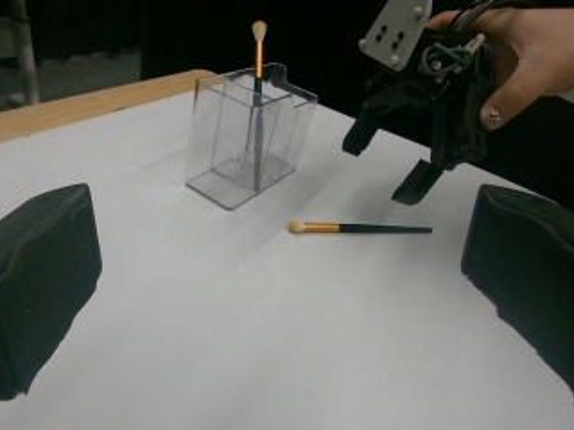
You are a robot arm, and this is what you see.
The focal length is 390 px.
Operator: Is the separation between the point at (x=372, y=214) and the camera under 30 in?
A. Yes B. No
Robot: A.
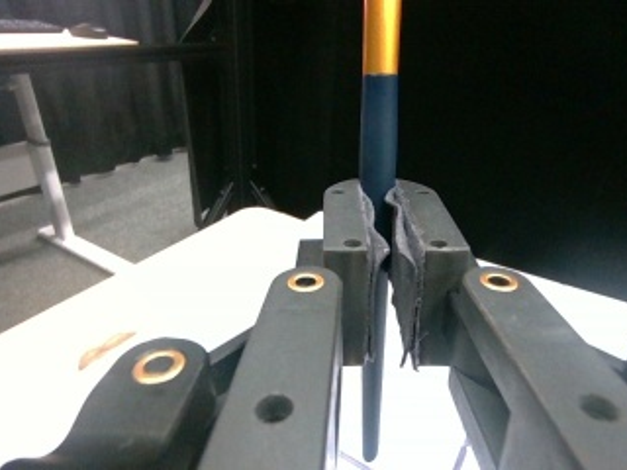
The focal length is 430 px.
Operator: Is the separation between the point at (x=484, y=175) and the camera under 50 in?
A. Yes B. No
Robot: A.
